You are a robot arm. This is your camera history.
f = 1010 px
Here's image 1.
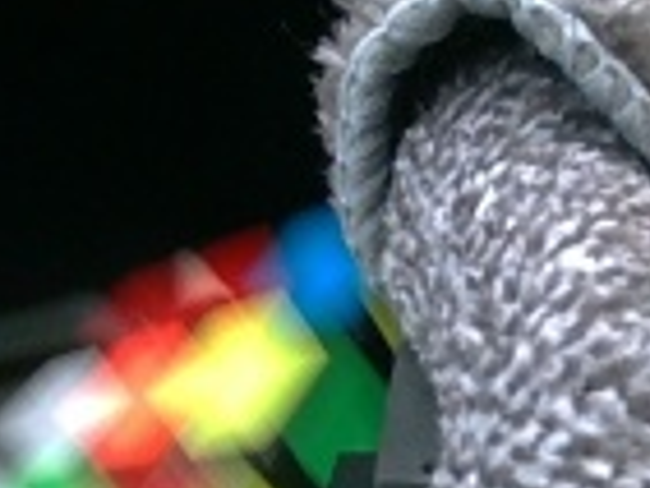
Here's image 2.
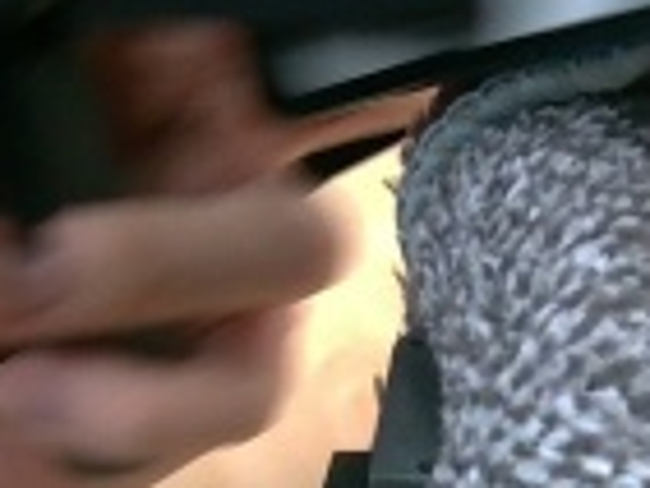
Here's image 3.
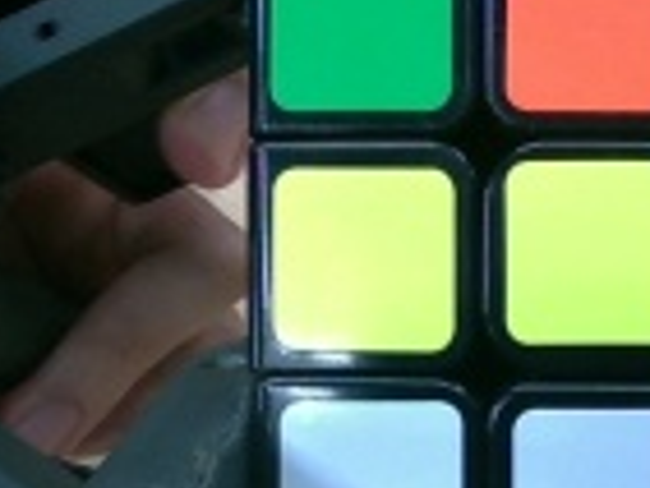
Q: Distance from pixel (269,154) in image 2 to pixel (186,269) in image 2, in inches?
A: A straight line from pixel (186,269) in image 2 to pixel (269,154) in image 2 would be 1.0 inches long.
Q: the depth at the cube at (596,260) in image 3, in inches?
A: The camera sees the cube at (596,260) in image 3 at a depth of 3.1 inches.
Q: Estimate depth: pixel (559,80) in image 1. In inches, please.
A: The camera's distance to pixel (559,80) in image 1 comes out to 3.2 inches.
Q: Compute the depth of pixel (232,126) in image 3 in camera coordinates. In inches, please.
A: From where the picture was taken, pixel (232,126) in image 3 is about 6.5 inches away.
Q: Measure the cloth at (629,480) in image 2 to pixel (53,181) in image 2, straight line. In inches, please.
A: The Euclidean distance from the cloth at (629,480) in image 2 to pixel (53,181) in image 2 measures 4.0 inches.
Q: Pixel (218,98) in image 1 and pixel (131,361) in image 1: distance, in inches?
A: Pixel (218,98) in image 1 and pixel (131,361) in image 1 are 40.6 inches apart.
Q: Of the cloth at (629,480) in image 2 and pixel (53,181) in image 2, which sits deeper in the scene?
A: Between pixel (53,181) in image 2 and the cloth at (629,480) in image 2, the one that lies farther from the camera is pixel (53,181) in image 2.
